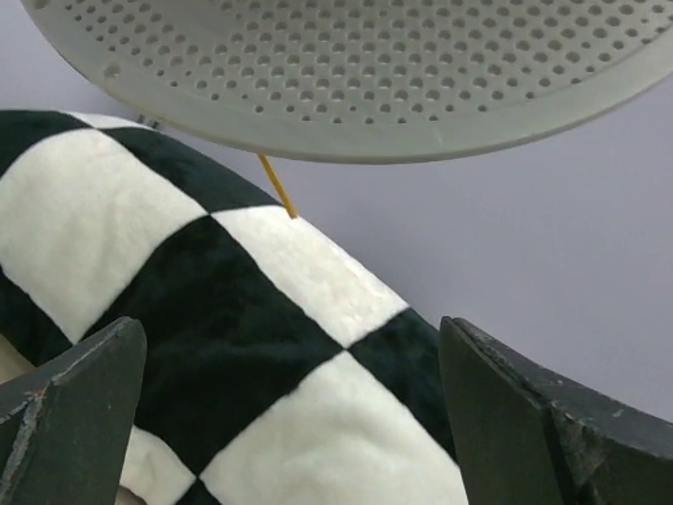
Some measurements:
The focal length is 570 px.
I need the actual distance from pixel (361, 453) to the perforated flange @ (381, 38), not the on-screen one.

11.5 inches

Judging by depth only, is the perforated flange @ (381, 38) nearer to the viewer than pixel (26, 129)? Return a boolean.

true

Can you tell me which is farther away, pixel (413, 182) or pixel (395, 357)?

pixel (413, 182)

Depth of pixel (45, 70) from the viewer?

24.6 inches

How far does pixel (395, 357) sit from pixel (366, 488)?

4.3 inches

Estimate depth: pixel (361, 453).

14.2 inches

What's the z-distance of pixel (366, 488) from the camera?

13.7 inches

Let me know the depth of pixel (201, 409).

14.9 inches

